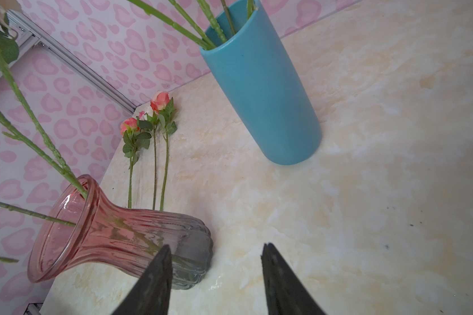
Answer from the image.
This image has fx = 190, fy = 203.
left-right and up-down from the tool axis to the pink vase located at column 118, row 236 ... Left by 0.108 meters / down by 0.094 meters
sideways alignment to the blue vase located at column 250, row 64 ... Right by 0.036 meters
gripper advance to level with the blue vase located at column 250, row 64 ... 0.134 meters
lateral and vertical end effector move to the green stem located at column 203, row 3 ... Left by 0.010 meters / up by 0.125 meters
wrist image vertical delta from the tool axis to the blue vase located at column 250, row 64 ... Up by 0.072 meters
